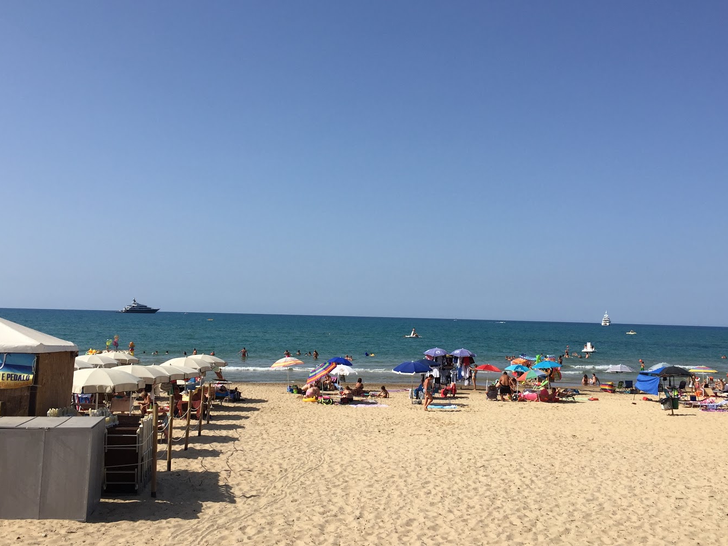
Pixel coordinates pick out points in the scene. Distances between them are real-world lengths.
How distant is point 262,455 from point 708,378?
30425 millimetres

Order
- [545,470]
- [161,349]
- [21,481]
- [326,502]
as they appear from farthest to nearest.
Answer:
[161,349] > [545,470] > [326,502] > [21,481]

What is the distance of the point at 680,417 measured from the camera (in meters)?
19.3

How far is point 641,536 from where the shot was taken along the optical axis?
26.6 ft

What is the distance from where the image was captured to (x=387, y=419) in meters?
18.0

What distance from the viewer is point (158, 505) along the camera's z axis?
8867 mm

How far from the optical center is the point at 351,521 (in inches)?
335

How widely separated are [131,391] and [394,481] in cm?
894

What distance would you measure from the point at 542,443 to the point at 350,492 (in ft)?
21.1

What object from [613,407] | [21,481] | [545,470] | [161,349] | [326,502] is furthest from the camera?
[161,349]

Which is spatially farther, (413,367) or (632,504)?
(413,367)

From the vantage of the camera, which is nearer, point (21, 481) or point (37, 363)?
point (21, 481)

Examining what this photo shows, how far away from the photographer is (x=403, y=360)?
50.0 m

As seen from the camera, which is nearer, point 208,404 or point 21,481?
point 21,481

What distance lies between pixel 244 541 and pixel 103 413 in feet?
15.0

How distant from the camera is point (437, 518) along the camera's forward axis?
8.67m

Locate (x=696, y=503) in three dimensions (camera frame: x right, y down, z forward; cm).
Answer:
(564, 391, 961)

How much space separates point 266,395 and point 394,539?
17454 millimetres

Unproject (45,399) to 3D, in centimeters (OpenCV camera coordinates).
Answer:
(-563, 225, 1020)

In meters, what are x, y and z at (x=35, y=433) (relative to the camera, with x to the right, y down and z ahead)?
(-4.42, 2.17, 7.79)

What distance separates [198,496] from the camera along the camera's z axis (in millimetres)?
9440

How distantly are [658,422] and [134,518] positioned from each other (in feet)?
53.2

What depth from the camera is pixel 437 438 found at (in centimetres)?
1493
